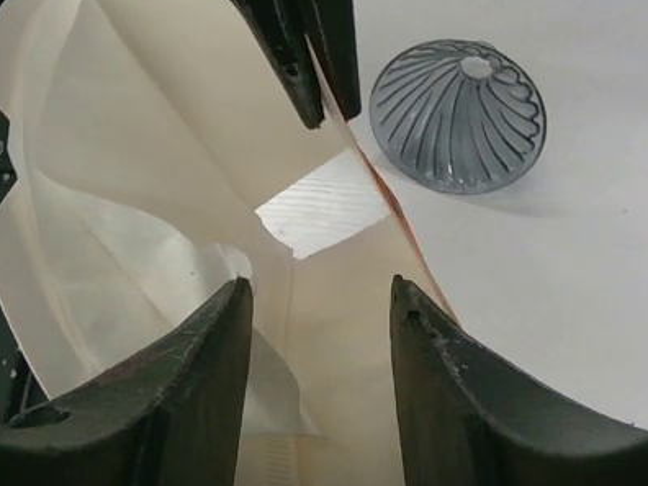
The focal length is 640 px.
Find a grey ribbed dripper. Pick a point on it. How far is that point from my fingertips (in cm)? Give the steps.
Where the fingertips would meet: at (321, 297), depth ≈ 14.9 cm
Grey ribbed dripper: at (459, 121), depth ≈ 44.2 cm
Forward = object depth − fingertip depth = 44.2 − 14.9 = 29.3 cm
Right of the fingertips ≈ 8.8 cm
Down from the fingertips ≈ -8.1 cm
Straight-line distance = √(forward² + right² + down²) = √(29.3² + 8.8² + (-8.1)²) = 31.6 cm
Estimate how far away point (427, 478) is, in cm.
9.5
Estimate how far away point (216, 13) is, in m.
0.179
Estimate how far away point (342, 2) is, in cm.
11.4
